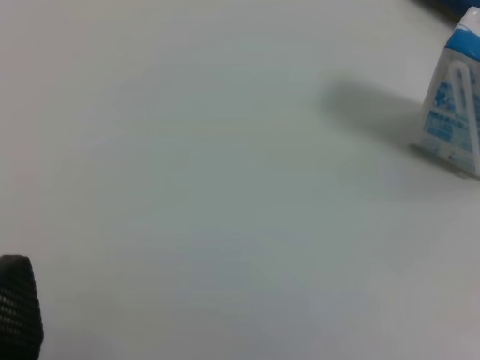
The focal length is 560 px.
the small white milk carton at pixel (468,103) left/right from fingers: 4.7 inches right
jaw tips to the small white milk carton at pixel (468,103) forward along the tool axis: 8.2 inches
